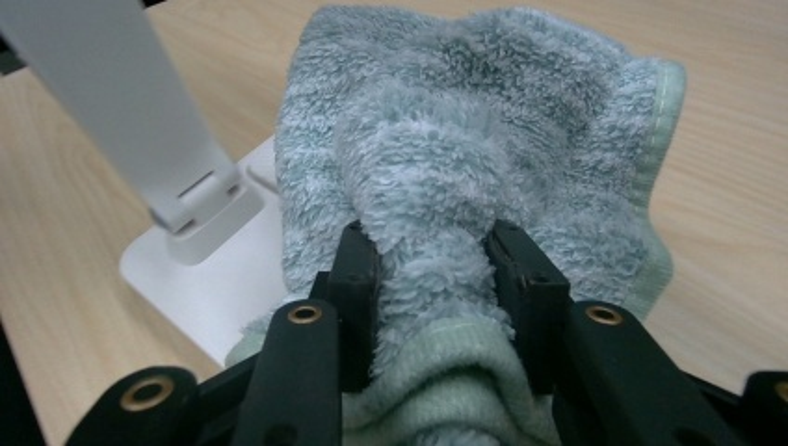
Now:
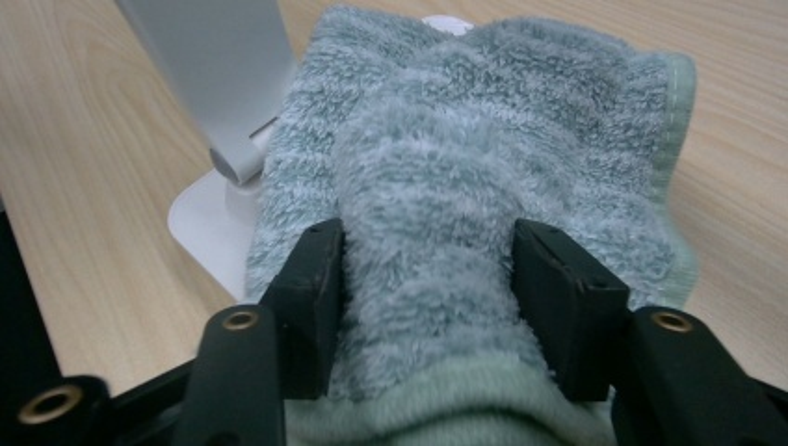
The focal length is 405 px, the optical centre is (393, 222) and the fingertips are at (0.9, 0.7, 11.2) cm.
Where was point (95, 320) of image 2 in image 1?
[60, 352]
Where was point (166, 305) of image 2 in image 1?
[119, 335]
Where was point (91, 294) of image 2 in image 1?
[57, 332]
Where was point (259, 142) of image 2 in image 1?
[186, 199]
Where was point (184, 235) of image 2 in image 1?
[135, 277]
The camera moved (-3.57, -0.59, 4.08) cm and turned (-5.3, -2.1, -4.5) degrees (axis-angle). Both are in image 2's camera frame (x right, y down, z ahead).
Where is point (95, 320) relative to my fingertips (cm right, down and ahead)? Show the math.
Same point in image 1: (60, 352)
Lens distortion: small
With the camera's turn undone = (60, 352) rotated by (5.3, 2.1, 4.5) degrees = (84, 284)
Shift in y = 284 - 320 = -36 px
Pixels from centre = 284 - 222 = 62 px
Depth = (focal length * move down - pixels from centre * move ahead) / shift = (405 * (-0.59) - 62 * 4.08) / (-36) = (-238.95 - 252.96) / (-36) = -491.91 / (-36) = 13.7 cm
Right of the camera = (x - centre x) * depth / focal length = (95 - 393) * 13.7 / 405 = -10.1 cm
Down from the camera = (y - centre y) * depth / focal length = (320 - 222) * 13.7 / 405 = 3.3 cm
Offset = (right, down, depth) - fingertips = (-10.1, 3.3, 13.7) - (0.9, 0.7, 11.2) = (-11.0, 2.6, 2.5) cm
Would the fingertips close on that exact spot? no
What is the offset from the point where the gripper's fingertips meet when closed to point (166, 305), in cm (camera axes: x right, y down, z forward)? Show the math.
Same point in image 1: (119, 335)
Lens distortion: small
With the camera's turn undone = (119, 335) rotated by (5.3, 2.1, 4.5) degrees = (139, 273)
Shift in y = 273 - 305 = -32 px
Pixels from centre = 273 - 222 = 51 px
Depth = (focal length * move down - pixels from centre * move ahead) / shift = (405 * (-0.59) - 51 * 4.08) / (-32) = (-238.95 - 208.08) / (-32) = -447.03 / (-32) = 14.0 cm
Right of the camera = (x - centre x) * depth / focal length = (166 - 393) * 14.0 / 405 = -7.8 cm
Down from the camera = (y - centre y) * depth / focal length = (305 - 222) * 14.0 / 405 = 2.9 cm
Offset = (right, down, depth) - fingertips = (-7.8, 2.9, 14.0) - (0.9, 0.7, 11.2) = (-8.7, 2.2, 2.8) cm
Would the fingertips close on that exact spot? no
